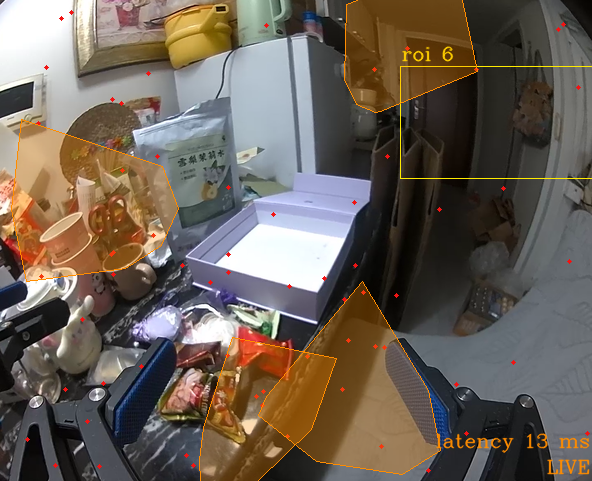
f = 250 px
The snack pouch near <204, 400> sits 0.194 m from the camera.
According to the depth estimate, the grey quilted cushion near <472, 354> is 0.420 m from the camera.
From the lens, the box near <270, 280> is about 0.320 m away.
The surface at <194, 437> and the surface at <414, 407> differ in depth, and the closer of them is the surface at <414, 407>.
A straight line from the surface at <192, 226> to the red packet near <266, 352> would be 0.294 m long.
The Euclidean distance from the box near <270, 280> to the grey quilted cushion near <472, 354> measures 0.480 m.
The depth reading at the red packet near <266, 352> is 0.253 m.
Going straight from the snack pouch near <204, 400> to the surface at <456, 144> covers 3.612 m.
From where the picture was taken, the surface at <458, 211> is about 2.269 m away.
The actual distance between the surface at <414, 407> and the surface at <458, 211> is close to 2.785 m.
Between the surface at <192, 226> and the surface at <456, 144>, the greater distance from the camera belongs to the surface at <456, 144>.
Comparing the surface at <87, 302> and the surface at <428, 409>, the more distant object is the surface at <87, 302>.
